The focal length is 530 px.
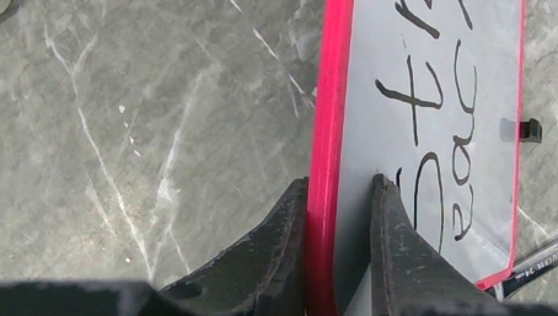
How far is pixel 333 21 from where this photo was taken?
0.406 ft

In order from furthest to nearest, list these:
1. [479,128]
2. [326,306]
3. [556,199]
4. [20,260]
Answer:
1. [556,199]
2. [20,260]
3. [479,128]
4. [326,306]

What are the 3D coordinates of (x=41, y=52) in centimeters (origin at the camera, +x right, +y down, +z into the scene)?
(-14.4, -6.6, 35.0)

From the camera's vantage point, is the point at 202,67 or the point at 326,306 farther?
the point at 202,67

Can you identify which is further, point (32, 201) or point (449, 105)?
point (32, 201)

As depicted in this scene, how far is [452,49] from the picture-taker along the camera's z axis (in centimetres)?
20.6

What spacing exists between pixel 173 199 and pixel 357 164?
247mm

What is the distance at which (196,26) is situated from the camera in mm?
364

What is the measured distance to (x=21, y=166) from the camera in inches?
13.66

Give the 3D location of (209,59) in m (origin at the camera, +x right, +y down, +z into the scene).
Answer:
(-0.045, -0.066, 0.365)

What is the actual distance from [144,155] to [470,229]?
0.694 feet

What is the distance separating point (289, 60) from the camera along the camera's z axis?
1.227 feet

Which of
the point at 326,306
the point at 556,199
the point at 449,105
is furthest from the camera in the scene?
the point at 556,199

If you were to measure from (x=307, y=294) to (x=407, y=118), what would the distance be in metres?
0.07

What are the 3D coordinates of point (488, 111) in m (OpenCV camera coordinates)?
(0.112, -0.025, 0.270)

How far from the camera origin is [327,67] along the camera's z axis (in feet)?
0.40

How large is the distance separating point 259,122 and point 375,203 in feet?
0.83

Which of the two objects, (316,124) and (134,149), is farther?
(134,149)

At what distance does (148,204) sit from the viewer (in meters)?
0.36

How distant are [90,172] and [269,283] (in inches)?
11.56

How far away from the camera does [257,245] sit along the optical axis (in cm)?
9.9

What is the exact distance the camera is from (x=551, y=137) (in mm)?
405
